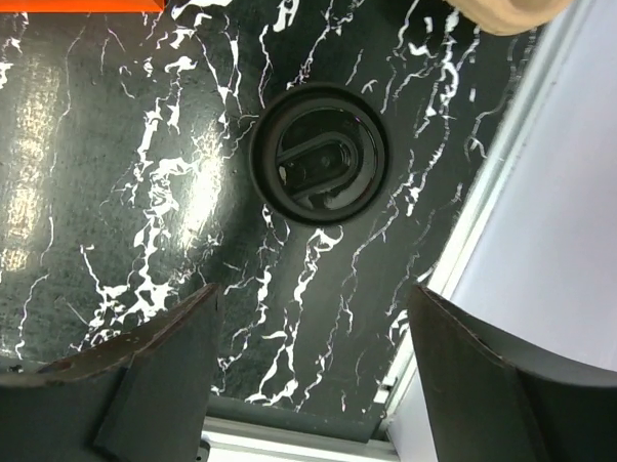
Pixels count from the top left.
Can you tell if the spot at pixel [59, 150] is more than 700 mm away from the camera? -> no
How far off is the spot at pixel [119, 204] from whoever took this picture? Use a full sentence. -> The range from the camera to the spot at pixel [119, 204] is 331 mm.
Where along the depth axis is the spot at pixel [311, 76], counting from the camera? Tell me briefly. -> The depth at the spot at pixel [311, 76] is 321 mm.
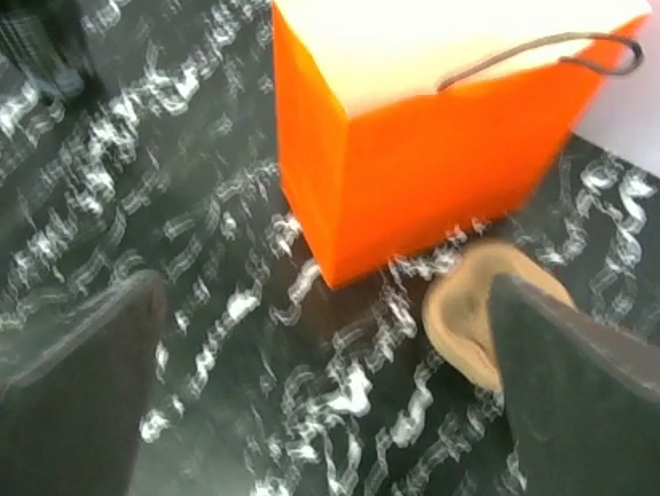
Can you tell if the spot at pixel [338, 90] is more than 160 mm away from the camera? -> yes
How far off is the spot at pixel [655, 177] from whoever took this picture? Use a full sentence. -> The range from the camera to the spot at pixel [655, 177] is 643 mm.
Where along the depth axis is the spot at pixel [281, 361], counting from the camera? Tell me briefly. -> The depth at the spot at pixel [281, 361] is 556 mm.
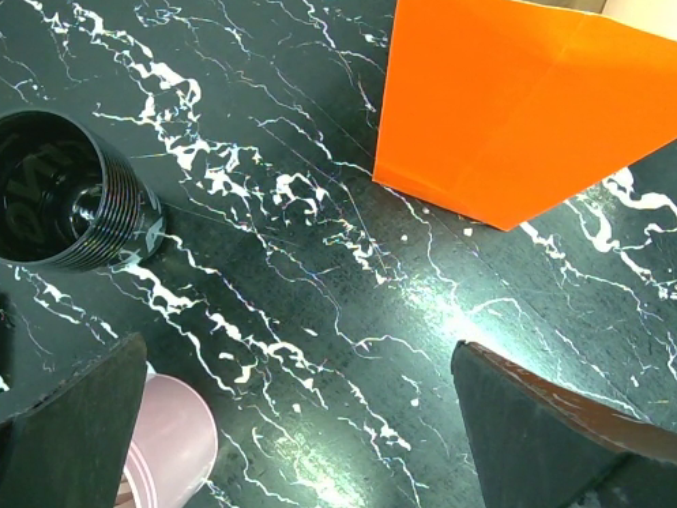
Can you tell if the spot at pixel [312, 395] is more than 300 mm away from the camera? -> yes
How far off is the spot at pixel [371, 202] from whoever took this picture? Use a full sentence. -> The range from the camera to the spot at pixel [371, 202] is 421 mm.
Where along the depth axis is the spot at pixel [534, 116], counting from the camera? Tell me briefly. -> The depth at the spot at pixel [534, 116] is 216 mm.
